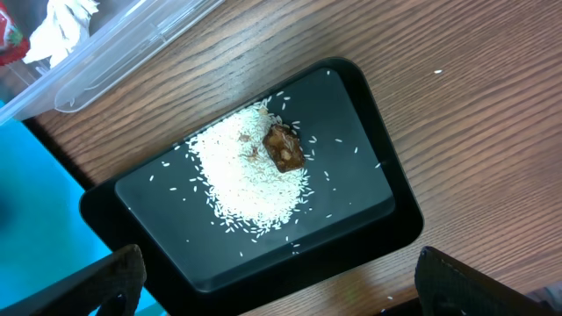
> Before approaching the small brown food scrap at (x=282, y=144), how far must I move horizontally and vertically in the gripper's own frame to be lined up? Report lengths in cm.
0.2 cm right / 2.3 cm down
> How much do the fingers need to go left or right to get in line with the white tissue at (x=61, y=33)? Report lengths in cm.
16.6 cm left
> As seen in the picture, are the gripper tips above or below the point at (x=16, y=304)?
above
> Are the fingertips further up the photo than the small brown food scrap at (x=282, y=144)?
no
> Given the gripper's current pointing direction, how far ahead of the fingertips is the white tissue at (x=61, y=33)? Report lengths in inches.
6.3 in
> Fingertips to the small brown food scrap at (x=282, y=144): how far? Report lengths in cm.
16.3 cm
